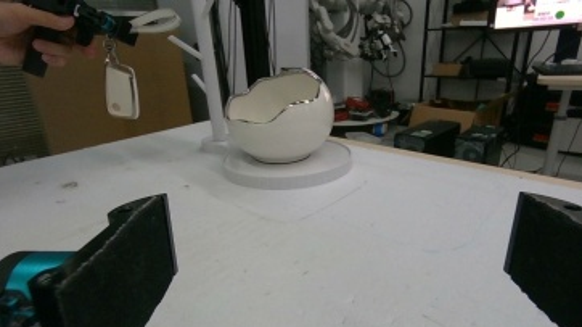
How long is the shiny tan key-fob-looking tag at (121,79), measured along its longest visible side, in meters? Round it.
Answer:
0.06 m
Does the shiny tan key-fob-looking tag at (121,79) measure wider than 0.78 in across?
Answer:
yes
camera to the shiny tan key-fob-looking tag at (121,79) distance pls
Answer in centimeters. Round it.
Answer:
43 cm
